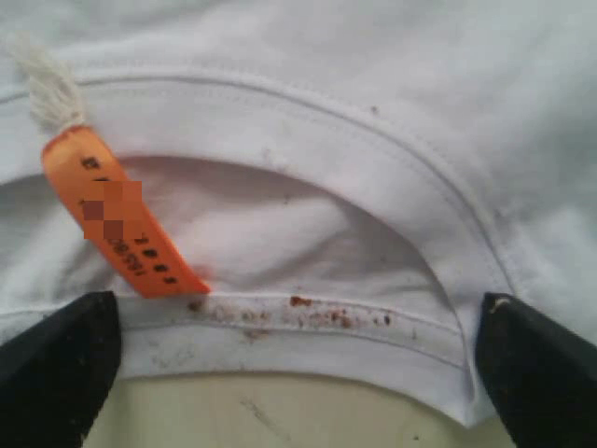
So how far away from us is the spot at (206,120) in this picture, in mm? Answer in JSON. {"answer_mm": 109}
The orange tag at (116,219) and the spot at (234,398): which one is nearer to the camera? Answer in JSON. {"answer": "orange tag at (116,219)"}
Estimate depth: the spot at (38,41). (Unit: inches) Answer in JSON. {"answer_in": 4.1}
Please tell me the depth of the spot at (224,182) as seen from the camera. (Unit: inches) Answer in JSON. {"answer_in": 4.5}
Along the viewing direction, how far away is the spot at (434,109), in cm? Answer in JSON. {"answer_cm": 11.0}
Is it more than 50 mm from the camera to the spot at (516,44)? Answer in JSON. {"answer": true}
